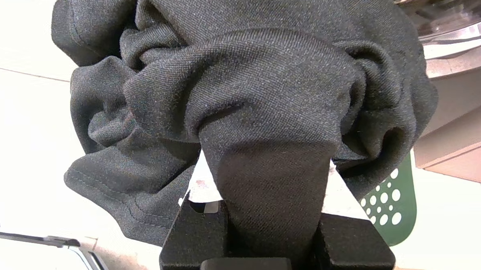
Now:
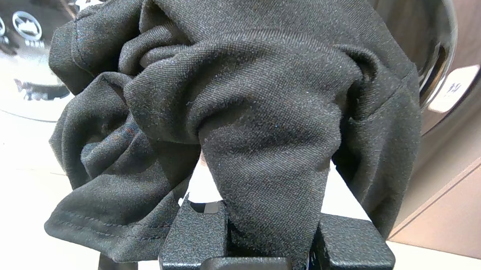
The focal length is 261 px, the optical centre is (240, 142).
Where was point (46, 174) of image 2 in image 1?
[14, 74]
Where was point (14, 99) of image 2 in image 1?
out of view
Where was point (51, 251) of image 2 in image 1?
[31, 166]
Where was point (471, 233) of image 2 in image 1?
out of view
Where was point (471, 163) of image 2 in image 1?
out of view
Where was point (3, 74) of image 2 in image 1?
out of view
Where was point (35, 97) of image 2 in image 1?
out of view
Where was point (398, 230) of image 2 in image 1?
[444, 161]
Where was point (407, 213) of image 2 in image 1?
[466, 144]
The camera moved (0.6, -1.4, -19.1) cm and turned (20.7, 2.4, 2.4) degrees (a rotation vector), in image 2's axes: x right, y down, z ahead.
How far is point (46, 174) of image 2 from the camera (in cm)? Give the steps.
In image 1: (14, 74)
Lens distortion: small
With the camera's turn undone = (14, 74) rotated by (-20.7, -2.4, -2.4) degrees = (-1, 179)
Parallax in x = -1 - 46 = -47 px
Pixels from centre = -1 - 240 = -241 px
Depth = (focal length * move right - pixels from centre * move ahead) / parallax = (261 * 0.6 - (-241) * (-19.1)) / (-47) = (156.6 - 4603.1) / (-47) = -4446.5 / (-47) = 94.6 cm
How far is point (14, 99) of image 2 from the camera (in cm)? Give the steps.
In image 1: out of view, so can't triangulate
Depth by eye ~ 66.2 cm
